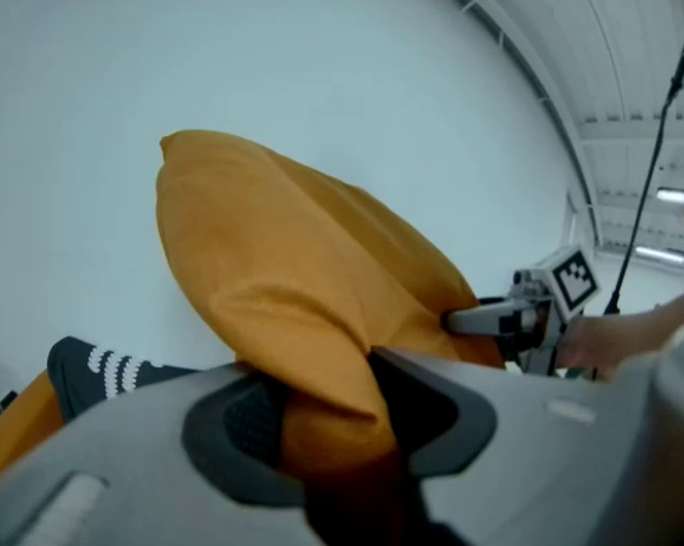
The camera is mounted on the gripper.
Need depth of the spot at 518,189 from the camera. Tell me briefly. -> The camera is 106.8 centimetres from the spot at 518,189.
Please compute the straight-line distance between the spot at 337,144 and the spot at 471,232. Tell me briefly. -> roughly 77.6 centimetres
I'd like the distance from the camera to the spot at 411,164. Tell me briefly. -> Around 71.9 centimetres.
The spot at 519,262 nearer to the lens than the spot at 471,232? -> no
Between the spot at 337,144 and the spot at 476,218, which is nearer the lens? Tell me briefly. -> Pretty sure it's the spot at 337,144.
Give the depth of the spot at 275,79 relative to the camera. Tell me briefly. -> The camera is 45.0 centimetres from the spot at 275,79.
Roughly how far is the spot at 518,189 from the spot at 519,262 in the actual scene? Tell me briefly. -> Somewhere around 53.1 centimetres.
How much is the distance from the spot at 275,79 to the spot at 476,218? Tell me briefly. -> Around 105.6 centimetres, point to point.
